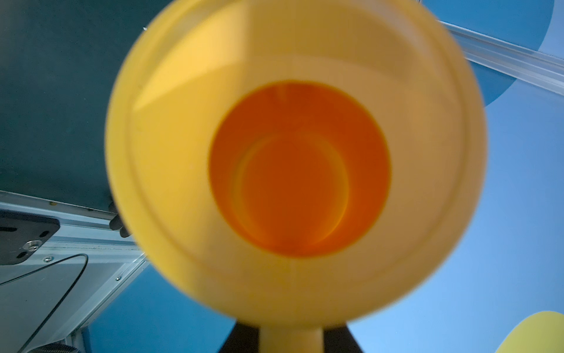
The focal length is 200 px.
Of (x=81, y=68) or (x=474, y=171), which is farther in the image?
(x=81, y=68)

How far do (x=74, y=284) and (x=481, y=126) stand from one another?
567mm

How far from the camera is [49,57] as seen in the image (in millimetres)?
188

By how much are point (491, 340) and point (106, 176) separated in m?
0.601

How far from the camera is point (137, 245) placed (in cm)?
40.4

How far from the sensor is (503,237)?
31.0 cm

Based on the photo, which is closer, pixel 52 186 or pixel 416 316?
pixel 52 186

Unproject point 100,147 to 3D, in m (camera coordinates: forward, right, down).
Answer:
(0.261, -0.241, -0.023)

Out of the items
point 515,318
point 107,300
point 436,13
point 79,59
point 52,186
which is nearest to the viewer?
point 79,59

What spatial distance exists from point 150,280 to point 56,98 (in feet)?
1.313

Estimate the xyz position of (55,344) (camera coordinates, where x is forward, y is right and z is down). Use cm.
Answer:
(41.9, -47.8, 35.0)

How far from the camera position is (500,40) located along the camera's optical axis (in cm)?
35.4

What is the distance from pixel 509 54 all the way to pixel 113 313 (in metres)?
0.938

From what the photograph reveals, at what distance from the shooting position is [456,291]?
1.022 feet

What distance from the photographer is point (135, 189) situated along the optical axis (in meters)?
0.054

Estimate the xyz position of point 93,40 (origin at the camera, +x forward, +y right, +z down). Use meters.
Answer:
(0.202, -0.193, -0.120)

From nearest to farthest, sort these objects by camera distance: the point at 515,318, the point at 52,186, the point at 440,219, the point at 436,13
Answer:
the point at 440,219, the point at 52,186, the point at 515,318, the point at 436,13

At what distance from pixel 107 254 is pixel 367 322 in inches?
18.75

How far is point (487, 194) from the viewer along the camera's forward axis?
1.054 ft

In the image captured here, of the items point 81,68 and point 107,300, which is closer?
point 81,68

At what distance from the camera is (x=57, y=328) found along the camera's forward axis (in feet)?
1.305

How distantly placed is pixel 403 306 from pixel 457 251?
121mm

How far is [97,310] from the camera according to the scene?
44.1cm
